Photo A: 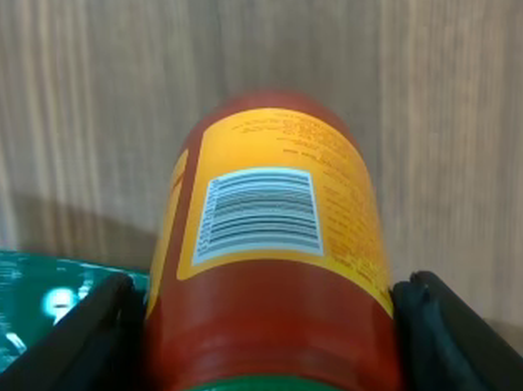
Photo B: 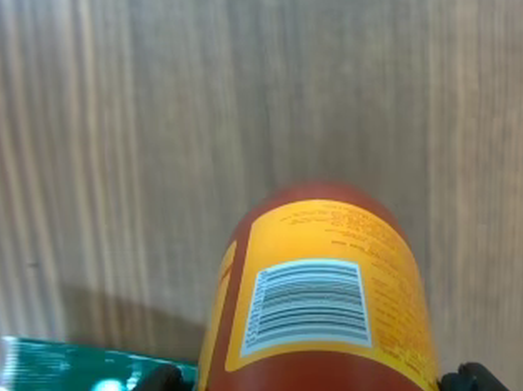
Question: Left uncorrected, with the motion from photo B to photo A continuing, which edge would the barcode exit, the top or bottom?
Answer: top

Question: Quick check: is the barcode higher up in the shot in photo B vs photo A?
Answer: no

